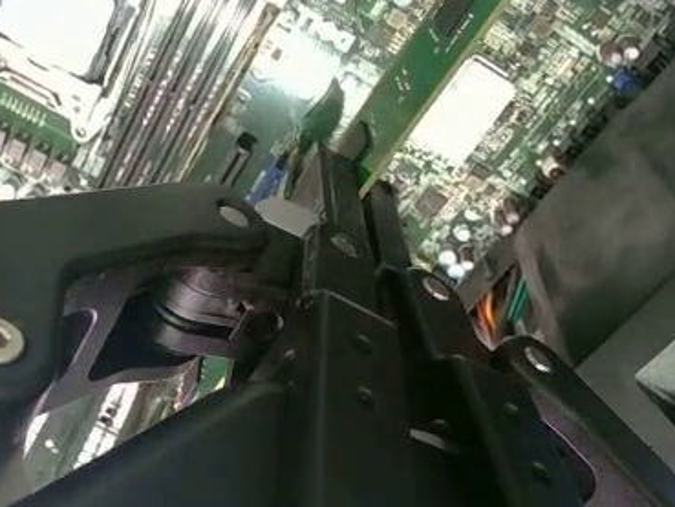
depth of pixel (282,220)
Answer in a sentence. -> It's about 13 cm away.
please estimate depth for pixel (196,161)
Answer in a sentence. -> It's roughly 33 cm from the lens.
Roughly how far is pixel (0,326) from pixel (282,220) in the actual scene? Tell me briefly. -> Close to 7 cm.
